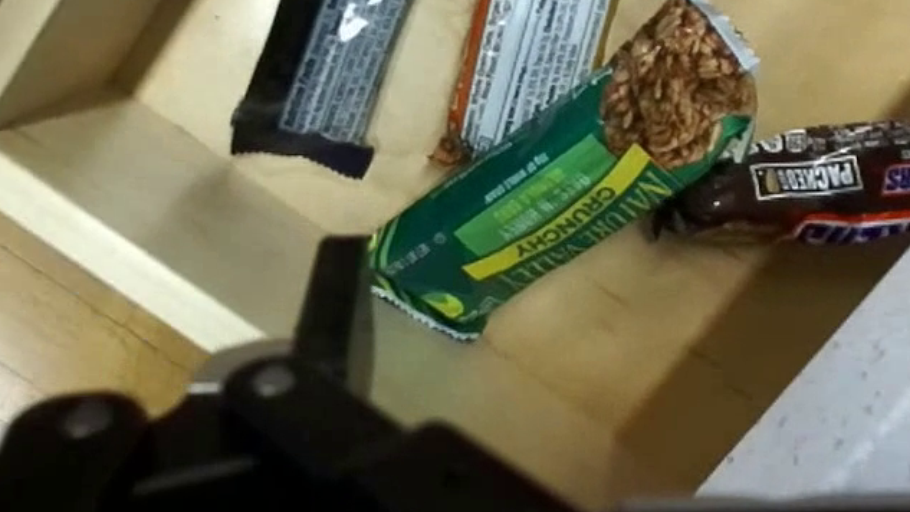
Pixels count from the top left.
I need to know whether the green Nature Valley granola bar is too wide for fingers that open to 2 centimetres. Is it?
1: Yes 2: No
1
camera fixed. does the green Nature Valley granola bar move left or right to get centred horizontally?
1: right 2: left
2
